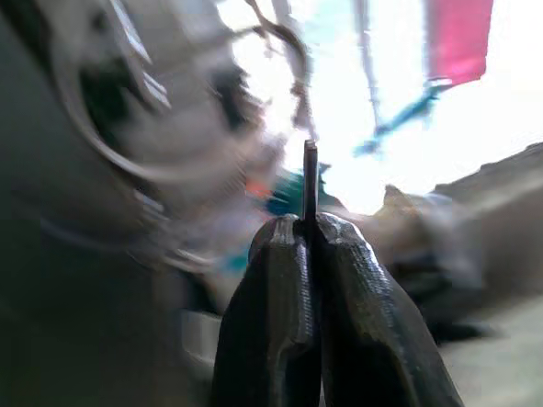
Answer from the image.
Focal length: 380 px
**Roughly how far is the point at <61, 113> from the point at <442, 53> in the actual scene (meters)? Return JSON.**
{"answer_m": 0.541}

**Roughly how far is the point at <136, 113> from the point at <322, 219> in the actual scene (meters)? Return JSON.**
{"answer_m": 0.365}

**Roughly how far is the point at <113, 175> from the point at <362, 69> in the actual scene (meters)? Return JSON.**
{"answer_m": 0.372}

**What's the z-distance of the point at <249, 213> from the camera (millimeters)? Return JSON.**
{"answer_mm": 451}

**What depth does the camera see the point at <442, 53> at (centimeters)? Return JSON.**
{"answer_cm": 56.6}

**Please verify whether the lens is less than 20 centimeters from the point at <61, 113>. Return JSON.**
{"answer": false}

